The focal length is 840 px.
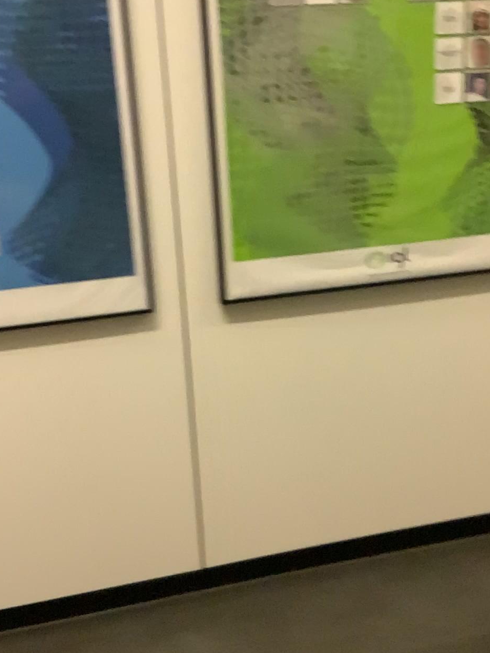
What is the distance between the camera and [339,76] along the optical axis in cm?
204

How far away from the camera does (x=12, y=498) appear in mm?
2202

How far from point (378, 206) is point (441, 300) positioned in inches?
13.9

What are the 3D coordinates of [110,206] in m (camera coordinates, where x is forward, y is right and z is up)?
(2.02, -0.32, 0.29)

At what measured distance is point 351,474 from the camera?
7.99ft

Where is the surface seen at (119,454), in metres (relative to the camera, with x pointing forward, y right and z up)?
(2.24, -0.33, -0.33)

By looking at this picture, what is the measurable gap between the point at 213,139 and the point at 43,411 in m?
0.80

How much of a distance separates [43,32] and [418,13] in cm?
91

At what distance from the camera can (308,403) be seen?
233 cm

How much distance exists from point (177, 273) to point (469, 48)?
0.94 m

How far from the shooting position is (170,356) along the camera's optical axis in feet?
7.18

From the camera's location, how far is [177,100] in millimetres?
1996

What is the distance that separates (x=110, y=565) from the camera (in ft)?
7.66

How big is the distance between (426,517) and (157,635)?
86 cm

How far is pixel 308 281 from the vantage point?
2192mm

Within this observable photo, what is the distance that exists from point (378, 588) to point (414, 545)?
0.23 metres

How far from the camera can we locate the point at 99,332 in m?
2.12

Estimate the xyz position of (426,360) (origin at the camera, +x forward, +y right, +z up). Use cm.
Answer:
(238, 51, -9)
